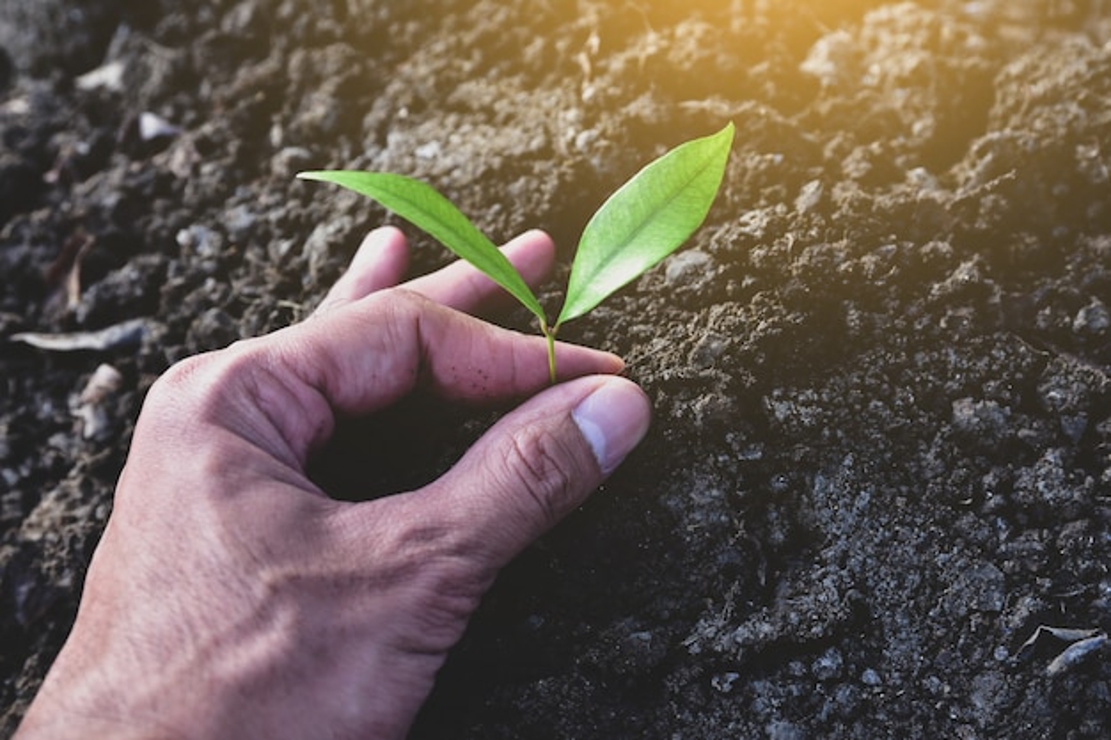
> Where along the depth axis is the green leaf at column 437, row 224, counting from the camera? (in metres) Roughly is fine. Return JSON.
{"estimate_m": 0.35}
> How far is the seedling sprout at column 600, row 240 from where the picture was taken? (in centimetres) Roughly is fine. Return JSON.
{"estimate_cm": 35}
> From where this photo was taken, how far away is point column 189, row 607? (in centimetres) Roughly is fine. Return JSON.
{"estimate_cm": 32}
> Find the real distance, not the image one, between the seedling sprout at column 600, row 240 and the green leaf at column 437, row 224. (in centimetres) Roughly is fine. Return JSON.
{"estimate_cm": 4}
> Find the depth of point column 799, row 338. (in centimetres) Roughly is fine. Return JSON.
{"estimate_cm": 39}
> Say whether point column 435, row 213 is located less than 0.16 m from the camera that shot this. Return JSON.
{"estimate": false}
